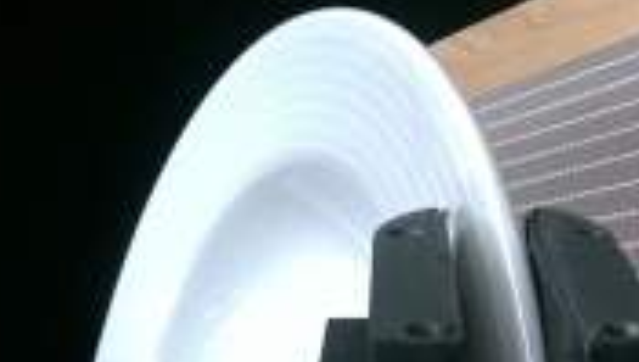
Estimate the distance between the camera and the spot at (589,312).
From the lens, the spot at (589,312) is about 7.4 centimeters away.
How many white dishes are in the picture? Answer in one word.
One
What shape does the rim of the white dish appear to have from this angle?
The rim looks like a tall, curved oval.
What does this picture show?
A white dish is held on edge between dark gripper fingers, with a striped woven surface and light wood behind it against a black background.
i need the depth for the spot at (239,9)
Measured from the camera, the spot at (239,9) is 139.5 centimeters away.
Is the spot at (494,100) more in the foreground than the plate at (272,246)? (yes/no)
no
